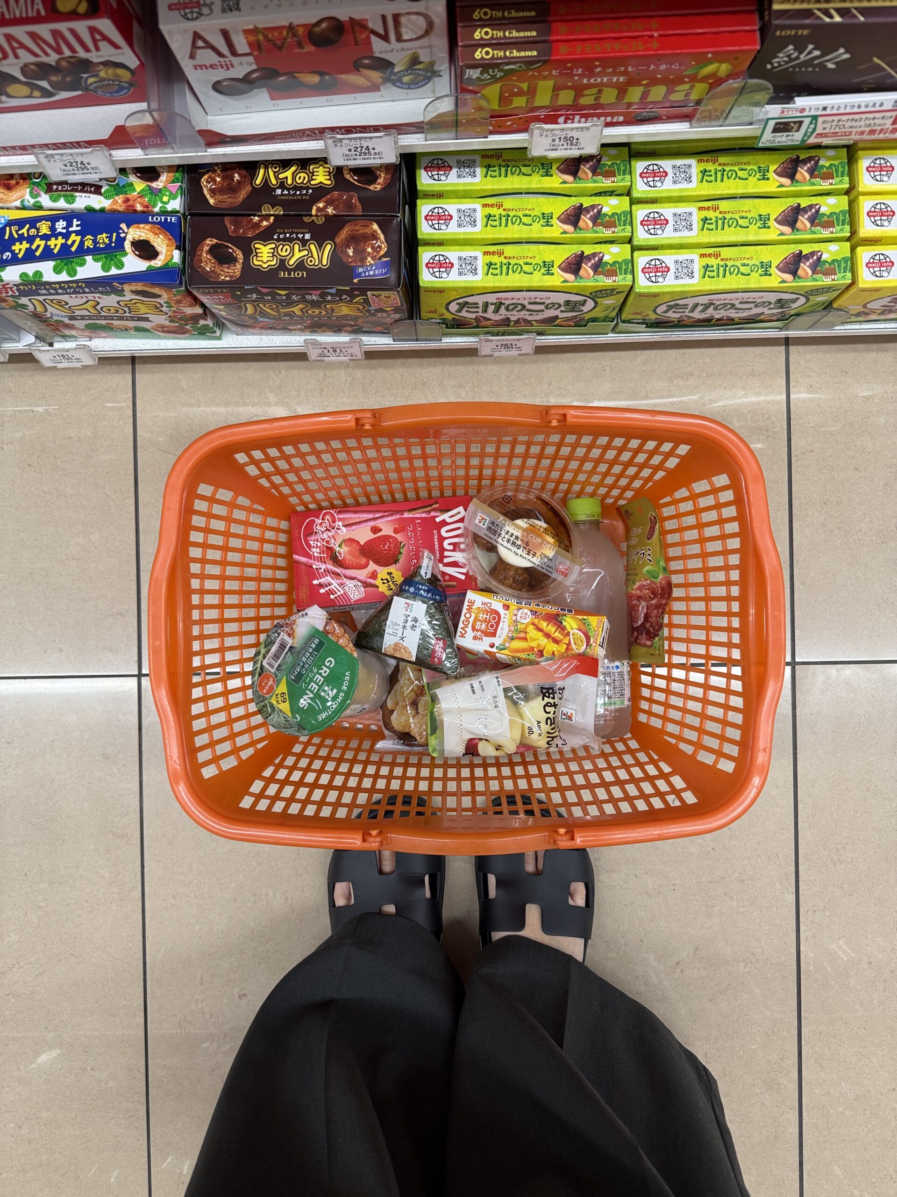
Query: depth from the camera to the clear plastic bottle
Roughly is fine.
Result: Approx. 70 cm
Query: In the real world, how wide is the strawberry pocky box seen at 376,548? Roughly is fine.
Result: Approx. 7 cm
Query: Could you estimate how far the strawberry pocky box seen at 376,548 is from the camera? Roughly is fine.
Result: Approx. 68 cm
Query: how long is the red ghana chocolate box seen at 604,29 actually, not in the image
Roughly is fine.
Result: Approx. 16 cm
